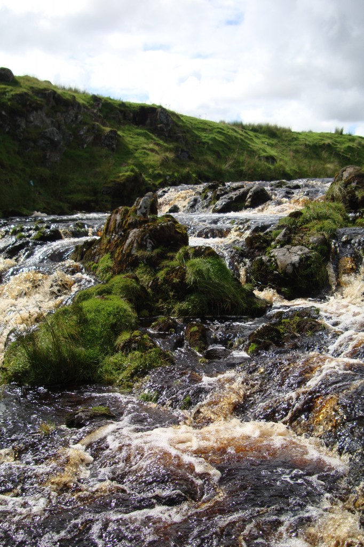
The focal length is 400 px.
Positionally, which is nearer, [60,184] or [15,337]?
[15,337]

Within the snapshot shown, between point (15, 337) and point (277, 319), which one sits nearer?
point (15, 337)

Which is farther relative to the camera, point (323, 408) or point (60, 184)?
point (60, 184)

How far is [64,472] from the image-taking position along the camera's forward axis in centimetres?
477

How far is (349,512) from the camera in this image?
3.98 metres

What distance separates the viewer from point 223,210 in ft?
78.0

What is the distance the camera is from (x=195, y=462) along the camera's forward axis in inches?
194

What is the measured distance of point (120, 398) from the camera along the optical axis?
6801 mm

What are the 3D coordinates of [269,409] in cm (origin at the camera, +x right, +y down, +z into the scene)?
(135, 211, 616)

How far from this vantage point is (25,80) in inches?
1559

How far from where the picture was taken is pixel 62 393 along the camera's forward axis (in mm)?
6992

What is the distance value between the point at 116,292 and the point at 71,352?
3.21 m

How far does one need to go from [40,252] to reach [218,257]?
336 inches

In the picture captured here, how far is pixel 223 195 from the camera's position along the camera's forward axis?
25406mm

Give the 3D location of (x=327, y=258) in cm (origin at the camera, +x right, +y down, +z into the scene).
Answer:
(449, -45, 1228)

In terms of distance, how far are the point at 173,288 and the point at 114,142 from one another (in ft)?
109

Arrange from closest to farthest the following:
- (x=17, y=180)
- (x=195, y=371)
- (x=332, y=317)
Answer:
1. (x=195, y=371)
2. (x=332, y=317)
3. (x=17, y=180)

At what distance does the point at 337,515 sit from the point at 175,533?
1605 mm

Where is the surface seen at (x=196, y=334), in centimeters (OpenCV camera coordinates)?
(33, 136, 884)

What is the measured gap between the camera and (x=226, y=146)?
4928 cm

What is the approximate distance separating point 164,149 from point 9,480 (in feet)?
137

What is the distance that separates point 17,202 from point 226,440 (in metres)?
27.2

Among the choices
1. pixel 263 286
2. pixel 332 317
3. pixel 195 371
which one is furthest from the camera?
pixel 263 286
